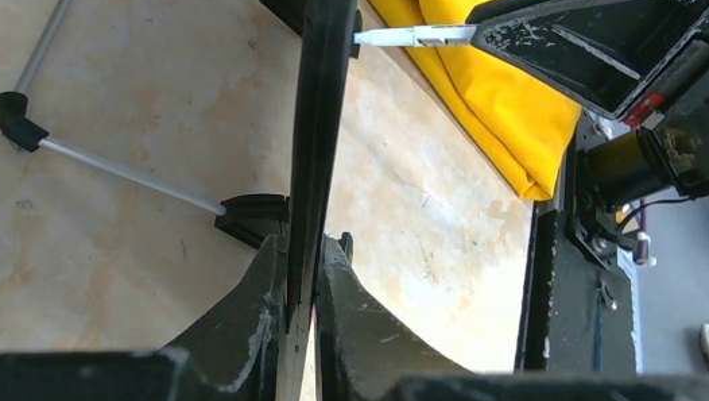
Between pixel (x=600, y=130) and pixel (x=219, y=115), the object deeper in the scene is pixel (x=600, y=130).
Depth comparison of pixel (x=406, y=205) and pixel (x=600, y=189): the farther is pixel (x=600, y=189).
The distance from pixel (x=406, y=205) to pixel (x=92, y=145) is 20 centimetres.
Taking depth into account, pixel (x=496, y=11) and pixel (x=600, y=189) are 33 centimetres apart.
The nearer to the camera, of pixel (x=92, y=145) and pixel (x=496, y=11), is pixel (x=92, y=145).
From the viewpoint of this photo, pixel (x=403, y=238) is 37 centimetres away.
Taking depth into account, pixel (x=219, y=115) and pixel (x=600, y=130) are 47 centimetres apart.
